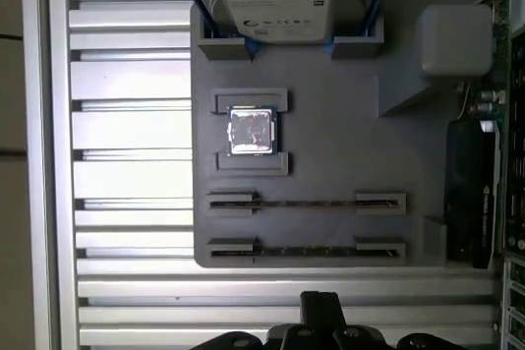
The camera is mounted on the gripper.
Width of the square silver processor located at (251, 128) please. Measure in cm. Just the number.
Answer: 4
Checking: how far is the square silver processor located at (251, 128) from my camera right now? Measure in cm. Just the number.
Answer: 29
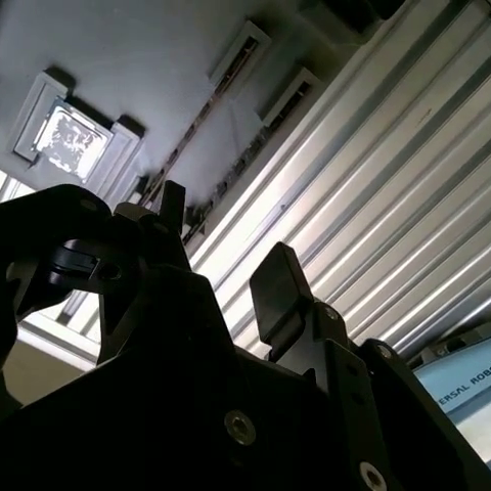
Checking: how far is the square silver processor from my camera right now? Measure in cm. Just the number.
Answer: 24
